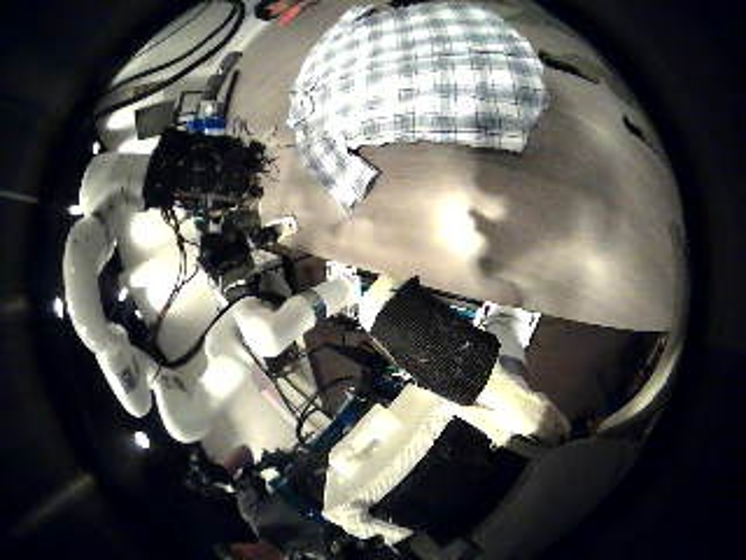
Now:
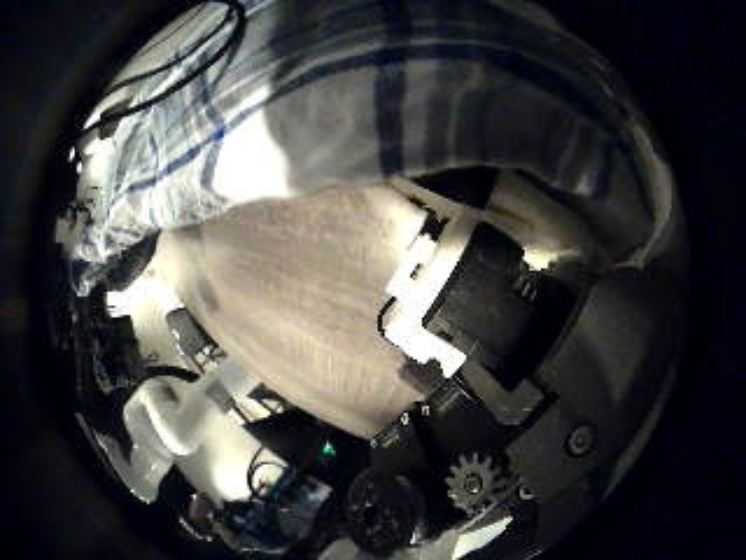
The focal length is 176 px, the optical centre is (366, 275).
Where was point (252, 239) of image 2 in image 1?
[409, 159]
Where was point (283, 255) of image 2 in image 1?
[426, 162]
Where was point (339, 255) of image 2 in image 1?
[449, 159]
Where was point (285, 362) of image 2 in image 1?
[411, 223]
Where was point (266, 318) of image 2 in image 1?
[408, 196]
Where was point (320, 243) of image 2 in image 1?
[443, 156]
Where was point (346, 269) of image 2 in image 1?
[451, 163]
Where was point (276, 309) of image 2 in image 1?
[417, 187]
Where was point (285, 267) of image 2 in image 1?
[427, 167]
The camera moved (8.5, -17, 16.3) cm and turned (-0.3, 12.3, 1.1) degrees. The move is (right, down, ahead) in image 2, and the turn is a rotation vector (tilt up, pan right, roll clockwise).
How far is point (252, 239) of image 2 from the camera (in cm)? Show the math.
Match in image 1: (409, 159)
Lens distortion: too large to triangulate
Estimated depth ≈ 9.9 cm
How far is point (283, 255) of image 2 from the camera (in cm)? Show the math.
Match in image 1: (426, 162)
Lens distortion: too large to triangulate
Estimated depth ≈ 9.2 cm
